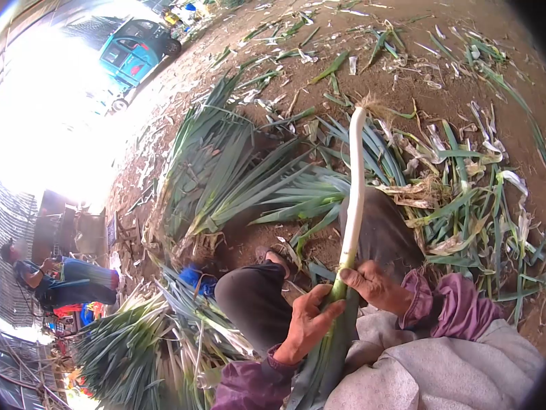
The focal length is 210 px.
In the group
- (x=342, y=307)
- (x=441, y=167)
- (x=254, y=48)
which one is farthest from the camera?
(x=254, y=48)

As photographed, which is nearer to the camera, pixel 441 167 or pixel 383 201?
pixel 383 201

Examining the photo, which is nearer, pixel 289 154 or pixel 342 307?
pixel 342 307

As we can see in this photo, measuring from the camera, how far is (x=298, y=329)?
270mm

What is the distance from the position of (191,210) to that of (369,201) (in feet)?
3.03

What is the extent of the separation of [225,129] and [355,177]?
0.87 metres

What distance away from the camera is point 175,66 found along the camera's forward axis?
2943mm

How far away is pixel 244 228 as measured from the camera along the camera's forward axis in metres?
1.01

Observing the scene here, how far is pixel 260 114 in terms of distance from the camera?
1250 millimetres

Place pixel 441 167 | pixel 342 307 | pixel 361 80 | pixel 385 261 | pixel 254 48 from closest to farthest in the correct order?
pixel 342 307 < pixel 385 261 < pixel 441 167 < pixel 361 80 < pixel 254 48

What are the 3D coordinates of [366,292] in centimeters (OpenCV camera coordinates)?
(13.5, 12.3, 26.1)

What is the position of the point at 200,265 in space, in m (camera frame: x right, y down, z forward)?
(-0.373, 0.312, 1.013)

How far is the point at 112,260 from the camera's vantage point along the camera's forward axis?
176.7 cm

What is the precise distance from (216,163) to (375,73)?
3.413ft

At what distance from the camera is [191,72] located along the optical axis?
7.658 feet

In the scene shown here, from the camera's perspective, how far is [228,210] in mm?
1003

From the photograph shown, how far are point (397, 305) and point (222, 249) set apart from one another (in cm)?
91.7

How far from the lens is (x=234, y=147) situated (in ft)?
3.36

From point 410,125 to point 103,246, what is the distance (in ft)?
11.34

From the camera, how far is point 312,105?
106.5 centimetres

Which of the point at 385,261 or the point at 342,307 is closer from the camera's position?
the point at 342,307

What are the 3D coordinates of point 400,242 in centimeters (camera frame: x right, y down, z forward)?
(24.3, 6.8, 34.2)

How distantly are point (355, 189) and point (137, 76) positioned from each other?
202.39 inches
